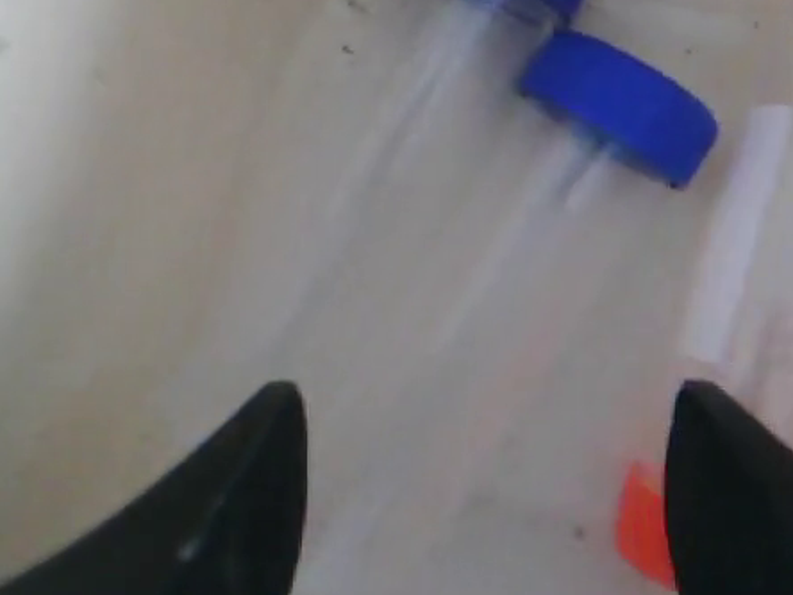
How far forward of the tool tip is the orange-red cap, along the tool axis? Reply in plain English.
To be level with the orange-red cap, the gripper must still advance 2.9 cm.
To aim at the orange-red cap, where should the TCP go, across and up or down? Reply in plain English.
Getting the TCP in line with the orange-red cap takes 2.8 cm to the right and 3.8 cm down.
